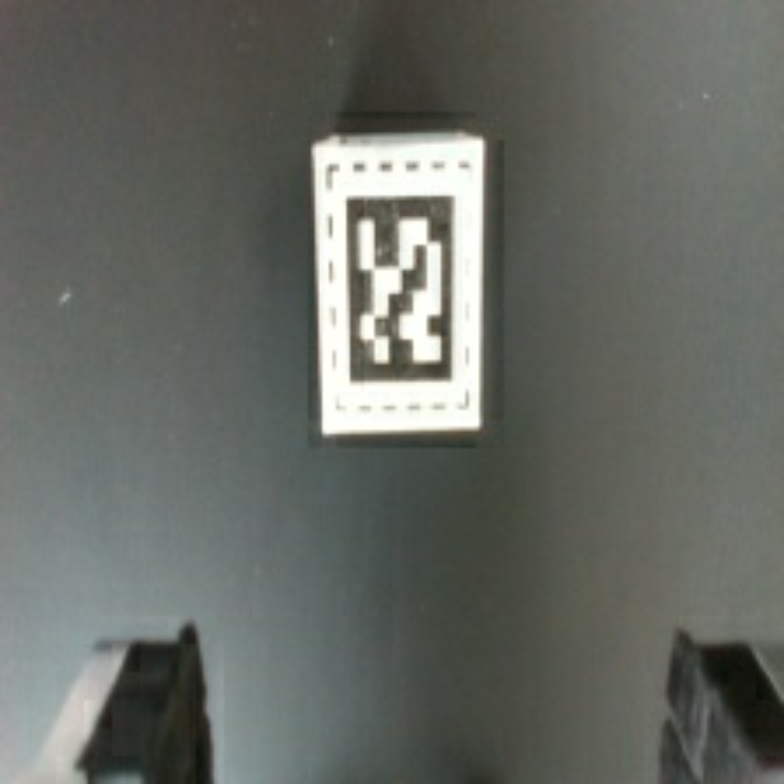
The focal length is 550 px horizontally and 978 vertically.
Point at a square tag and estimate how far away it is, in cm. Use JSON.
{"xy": [397, 215], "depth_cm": 10.0}
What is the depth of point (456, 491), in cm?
14.0
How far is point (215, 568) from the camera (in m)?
0.14
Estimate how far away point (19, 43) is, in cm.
12.4
